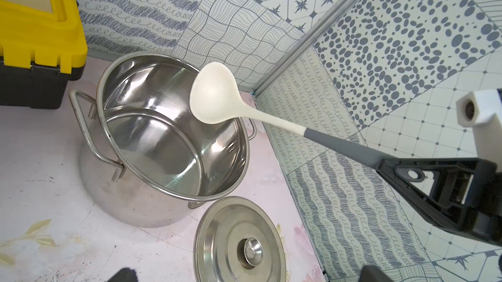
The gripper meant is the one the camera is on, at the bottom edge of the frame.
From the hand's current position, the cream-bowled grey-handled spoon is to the left.
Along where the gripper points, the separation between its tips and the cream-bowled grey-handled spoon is 23.1 centimeters.
